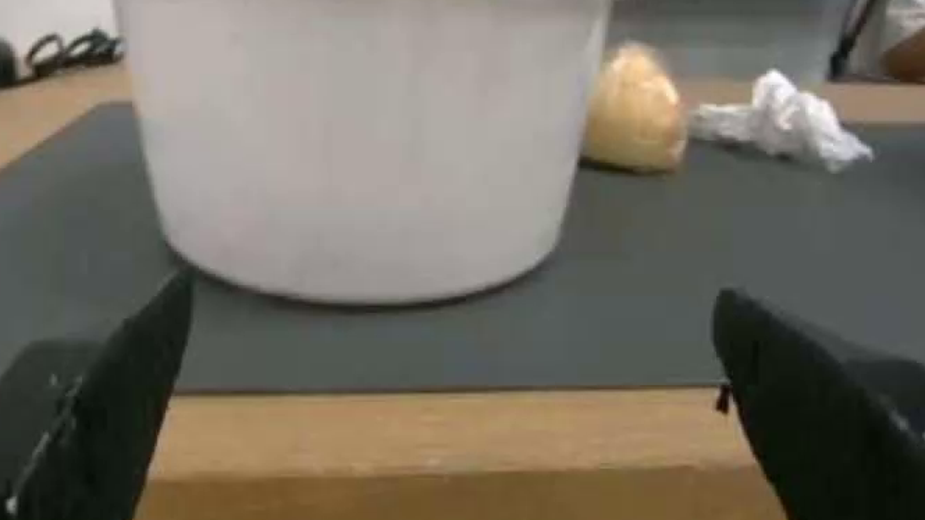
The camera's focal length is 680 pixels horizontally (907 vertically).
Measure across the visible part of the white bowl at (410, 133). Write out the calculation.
Real span ≈ 17.5 cm
Opposite edges: (139, 117), (580, 143)
Span in pixels = √((580 - 139)² + (143 - 117)²) = 442 px
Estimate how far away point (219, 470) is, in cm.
19.0
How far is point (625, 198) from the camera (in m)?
0.382
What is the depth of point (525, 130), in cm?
24.9
